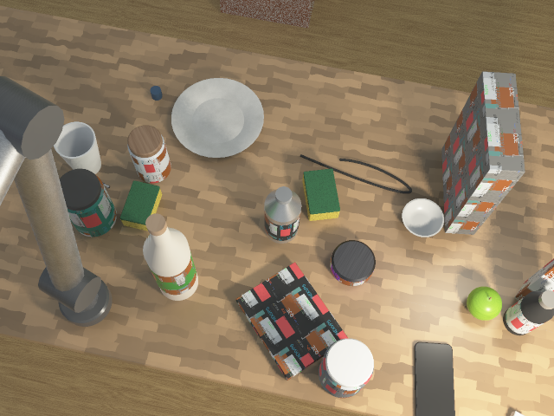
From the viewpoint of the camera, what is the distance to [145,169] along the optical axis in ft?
4.22

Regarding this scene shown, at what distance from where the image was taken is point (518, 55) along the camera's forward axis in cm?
241.2

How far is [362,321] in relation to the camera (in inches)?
49.02

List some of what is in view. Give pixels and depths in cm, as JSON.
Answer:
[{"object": "jar", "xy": [87, 203], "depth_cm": 117.6}]

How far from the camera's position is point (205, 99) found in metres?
1.43

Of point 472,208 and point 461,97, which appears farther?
point 461,97

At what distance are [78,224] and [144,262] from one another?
0.479 ft

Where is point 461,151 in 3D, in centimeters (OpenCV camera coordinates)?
(34.8, -10.7, 123.6)

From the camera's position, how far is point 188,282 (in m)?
1.19

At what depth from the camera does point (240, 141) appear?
4.531ft

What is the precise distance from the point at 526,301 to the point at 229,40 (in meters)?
1.60

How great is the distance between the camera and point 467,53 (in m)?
2.41

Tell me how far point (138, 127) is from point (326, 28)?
4.487 feet

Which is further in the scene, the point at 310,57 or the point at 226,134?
the point at 310,57

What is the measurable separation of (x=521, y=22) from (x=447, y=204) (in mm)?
1468

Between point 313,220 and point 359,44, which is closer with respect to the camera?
point 313,220

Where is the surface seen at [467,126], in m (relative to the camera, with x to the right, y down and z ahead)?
(0.351, -0.150, 1.206)

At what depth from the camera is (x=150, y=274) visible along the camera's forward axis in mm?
1273
